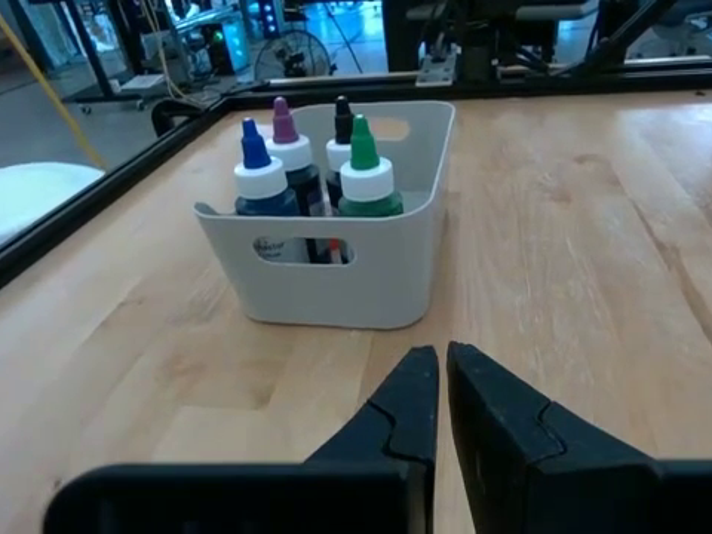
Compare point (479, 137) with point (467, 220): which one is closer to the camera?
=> point (467, 220)
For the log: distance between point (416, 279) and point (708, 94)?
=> approx. 549 millimetres
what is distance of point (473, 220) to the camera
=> approx. 387 millimetres
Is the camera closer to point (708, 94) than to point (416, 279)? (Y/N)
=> N
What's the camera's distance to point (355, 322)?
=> approx. 291 millimetres
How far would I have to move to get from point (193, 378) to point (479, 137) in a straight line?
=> approx. 405 millimetres
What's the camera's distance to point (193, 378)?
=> approx. 281 millimetres
